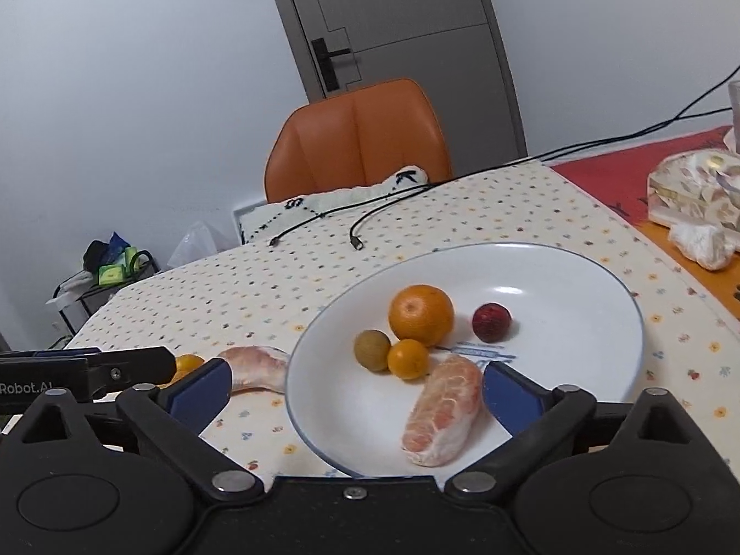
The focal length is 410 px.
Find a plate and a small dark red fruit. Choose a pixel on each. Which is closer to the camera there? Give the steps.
Plate: pixel (576, 330), depth ≈ 22.2 cm
Small dark red fruit: pixel (491, 323), depth ≈ 24.8 cm
Compare the depths: 22.2 < 24.8
Answer: plate
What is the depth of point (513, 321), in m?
0.259
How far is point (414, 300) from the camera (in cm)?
26.0
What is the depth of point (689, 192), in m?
0.262
